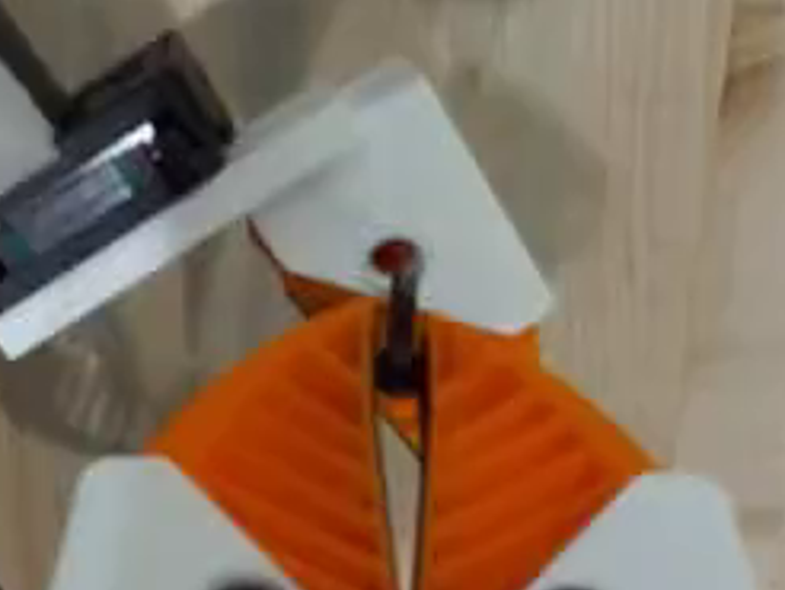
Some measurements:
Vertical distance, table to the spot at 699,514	272 mm.
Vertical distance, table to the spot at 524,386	243 mm.
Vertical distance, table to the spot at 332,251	175 mm.
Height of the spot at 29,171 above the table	194 mm.
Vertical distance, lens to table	381 mm.
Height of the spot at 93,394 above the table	0 mm.
